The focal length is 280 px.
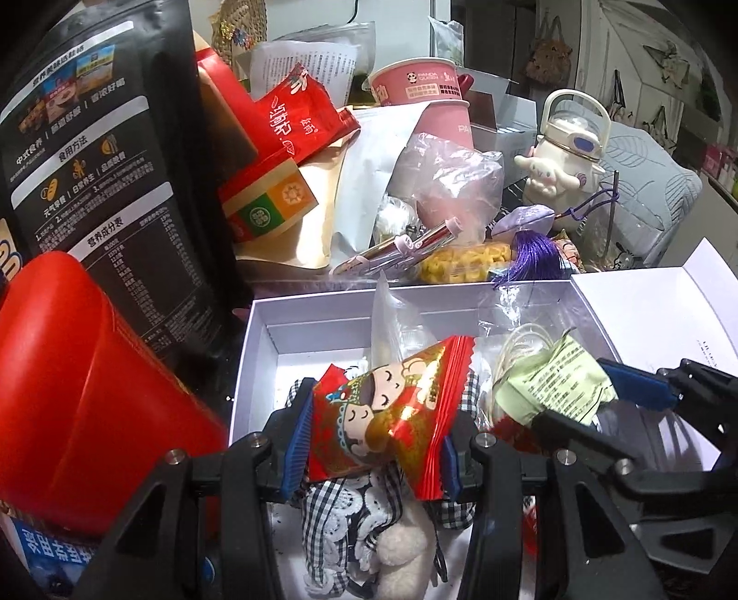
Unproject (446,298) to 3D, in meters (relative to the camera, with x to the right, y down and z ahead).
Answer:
(0.048, -0.008, 0.166)

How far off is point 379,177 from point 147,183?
5.77 inches

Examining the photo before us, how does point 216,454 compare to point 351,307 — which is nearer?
point 216,454

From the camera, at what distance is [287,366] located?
19.0 centimetres

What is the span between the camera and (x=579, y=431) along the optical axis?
78 mm

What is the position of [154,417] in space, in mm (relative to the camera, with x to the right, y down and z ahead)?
(-79, 39, 78)

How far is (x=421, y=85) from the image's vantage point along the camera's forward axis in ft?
0.582

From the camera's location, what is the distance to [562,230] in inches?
9.59

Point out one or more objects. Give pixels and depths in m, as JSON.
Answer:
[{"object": "yellow snack bag", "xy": [466, 263], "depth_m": 0.191}, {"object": "checked cloth toy", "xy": [351, 517], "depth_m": 0.085}, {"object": "red packet", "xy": [392, 416], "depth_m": 0.083}, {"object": "box", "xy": [258, 323], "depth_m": 0.159}]

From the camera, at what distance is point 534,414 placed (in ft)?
0.329

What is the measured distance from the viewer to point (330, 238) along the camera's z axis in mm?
186

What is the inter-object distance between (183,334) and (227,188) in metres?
0.089

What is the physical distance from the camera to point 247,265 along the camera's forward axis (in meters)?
0.168

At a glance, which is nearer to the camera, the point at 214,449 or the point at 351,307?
the point at 214,449

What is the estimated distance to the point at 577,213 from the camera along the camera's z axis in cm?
20.8

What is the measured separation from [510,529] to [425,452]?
38 mm

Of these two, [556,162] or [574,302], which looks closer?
[574,302]

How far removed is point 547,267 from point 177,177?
0.235 metres
